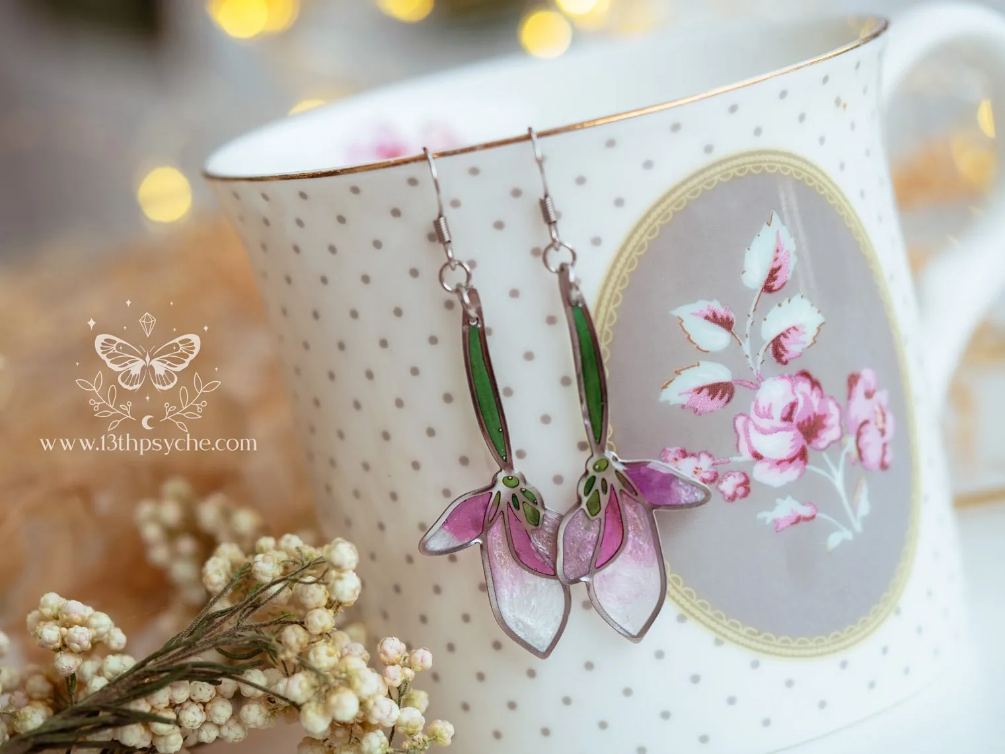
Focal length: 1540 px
From the image, the width of the stained glass style earring at column 609, row 483 is estimated at 15 mm.
In the real world, the longest dimension of the stained glass style earring at column 609, row 483 is about 62 mm.
The estimate for the length of the gold rim on mug is 89 mm.
The gold rim on mug sits 193 mm from the camera.
